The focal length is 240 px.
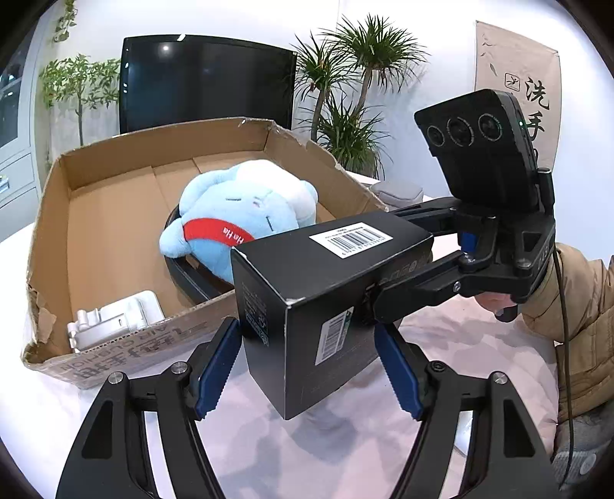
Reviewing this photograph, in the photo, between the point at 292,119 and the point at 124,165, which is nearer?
the point at 124,165

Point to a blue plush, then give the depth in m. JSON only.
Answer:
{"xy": [246, 219], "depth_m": 0.195}

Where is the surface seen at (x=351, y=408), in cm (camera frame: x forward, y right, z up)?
(15.8, 3.6, -12.4)

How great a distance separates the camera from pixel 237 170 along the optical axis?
0.254 metres

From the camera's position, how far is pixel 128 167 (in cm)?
30.5

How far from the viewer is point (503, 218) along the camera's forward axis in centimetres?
10.7

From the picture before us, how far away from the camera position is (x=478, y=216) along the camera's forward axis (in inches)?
5.21

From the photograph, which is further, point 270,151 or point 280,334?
point 270,151

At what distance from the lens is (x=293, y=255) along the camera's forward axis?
8.5 cm

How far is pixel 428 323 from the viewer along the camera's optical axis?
24.0cm

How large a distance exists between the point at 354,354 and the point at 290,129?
165.0 cm

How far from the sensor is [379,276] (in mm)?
87

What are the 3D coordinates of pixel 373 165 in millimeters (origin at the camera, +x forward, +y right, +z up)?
(1671, 514, 677)

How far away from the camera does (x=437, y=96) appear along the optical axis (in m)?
1.353

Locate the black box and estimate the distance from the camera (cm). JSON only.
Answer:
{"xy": [307, 292], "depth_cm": 6.9}

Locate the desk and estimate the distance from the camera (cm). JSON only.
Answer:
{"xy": [345, 441], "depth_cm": 13.2}

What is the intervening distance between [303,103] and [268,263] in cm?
177.5

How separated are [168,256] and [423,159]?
1970 mm

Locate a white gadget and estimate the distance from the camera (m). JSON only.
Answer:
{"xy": [111, 319], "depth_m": 0.146}

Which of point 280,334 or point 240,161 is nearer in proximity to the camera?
point 280,334

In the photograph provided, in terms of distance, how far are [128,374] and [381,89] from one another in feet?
7.234
